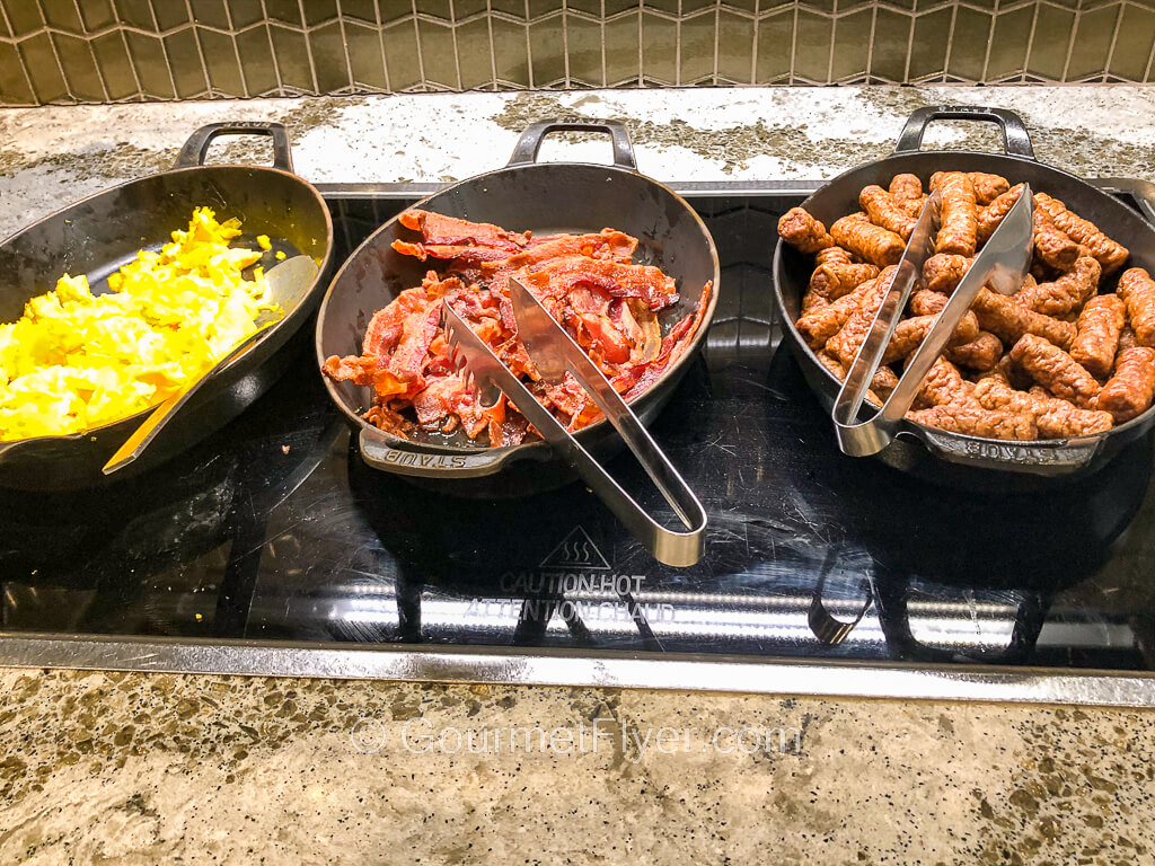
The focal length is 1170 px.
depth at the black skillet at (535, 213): 89.2 cm
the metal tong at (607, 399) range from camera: 66.4 cm
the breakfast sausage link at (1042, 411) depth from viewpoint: 67.9 cm
